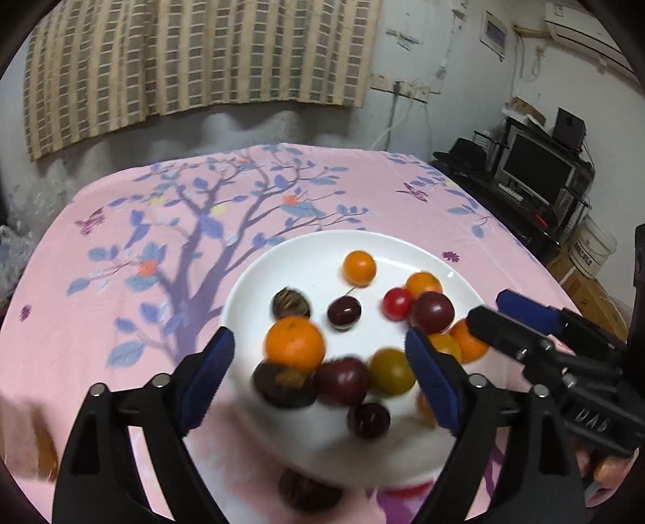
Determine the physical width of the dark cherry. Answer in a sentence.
The physical width of the dark cherry comes out to 1.2 in.
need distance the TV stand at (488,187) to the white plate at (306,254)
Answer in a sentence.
Taking depth into account, the TV stand and the white plate are 40.7 in apart.
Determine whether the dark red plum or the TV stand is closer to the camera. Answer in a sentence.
For the dark red plum versus the TV stand, closer to the camera is the dark red plum.
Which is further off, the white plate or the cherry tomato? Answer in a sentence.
For the white plate versus the cherry tomato, the deeper object is the white plate.
